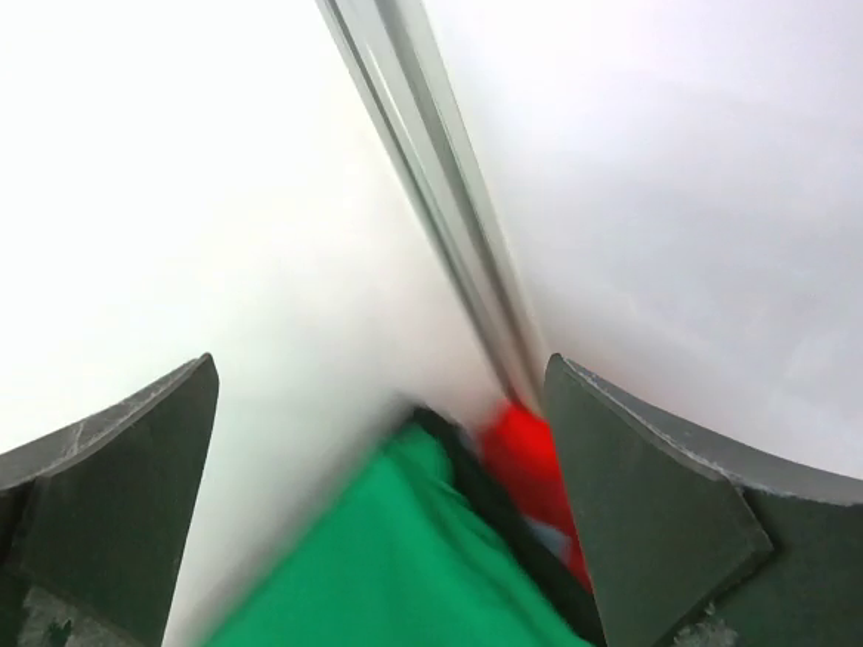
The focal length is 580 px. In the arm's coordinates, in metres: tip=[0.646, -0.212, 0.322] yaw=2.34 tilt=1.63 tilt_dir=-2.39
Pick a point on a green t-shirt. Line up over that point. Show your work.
Green t-shirt: pixel (390, 560)
Spot straight below the gripper: (538, 611)
Gap right in the picture ≈ -0.077 m
Gap up in the picture ≈ 0.031 m
Picture right, in the arm's axes = (cos(yaw), sin(yaw)) = (cos(2.34), sin(2.34)) = (-0.696, 0.718)
Picture up, in the arm's axes = (-sin(yaw), cos(yaw)) = (-0.718, -0.696)
Move = gap right * picture right + gap up * picture up = -0.077 * (-0.696, 0.718) + 0.031 * (-0.718, -0.696) = (0.031, -0.077) m
New position = tip + move = (0.646, -0.212) + (0.031, -0.077) = (0.677, -0.289) m
Length of the move = sqrt(0.031^2 + (-0.077)^2) = 0.083 m
Lined up before moving (within 0.02 m)? 0.083 >= 0.02, so no
